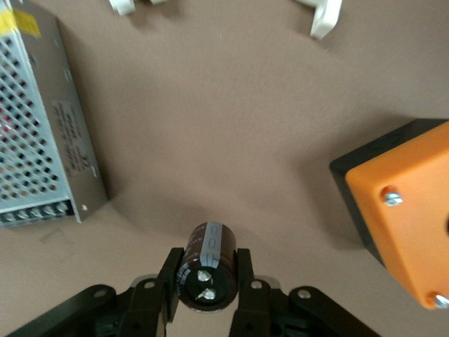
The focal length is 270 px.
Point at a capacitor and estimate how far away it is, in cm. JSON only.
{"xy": [206, 280], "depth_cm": 12.6}
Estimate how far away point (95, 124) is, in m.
0.181
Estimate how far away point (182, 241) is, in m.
0.199
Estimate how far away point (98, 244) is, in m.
0.201
